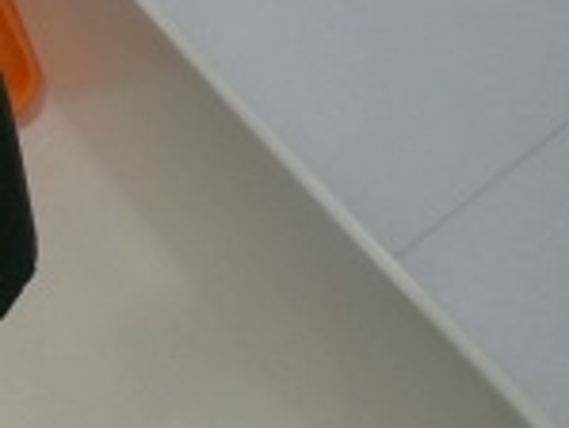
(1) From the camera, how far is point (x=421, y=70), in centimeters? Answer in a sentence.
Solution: In this image, the depth of point (x=421, y=70) is roughly 29.2 cm.
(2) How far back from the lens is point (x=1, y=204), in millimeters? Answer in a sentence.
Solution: Relative to the camera, point (x=1, y=204) sits at a depth of 89 mm.
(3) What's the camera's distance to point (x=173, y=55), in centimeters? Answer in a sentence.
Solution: From the viewpoint of this photo, point (x=173, y=55) is 16.9 cm away.
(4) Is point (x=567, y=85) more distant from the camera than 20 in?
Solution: no
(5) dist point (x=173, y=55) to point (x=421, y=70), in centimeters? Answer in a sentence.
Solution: The distance separating point (x=173, y=55) and point (x=421, y=70) is roughly 14.4 cm.
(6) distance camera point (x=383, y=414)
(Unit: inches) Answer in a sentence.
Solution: Point (x=383, y=414) sits 7.0 in from the camera.
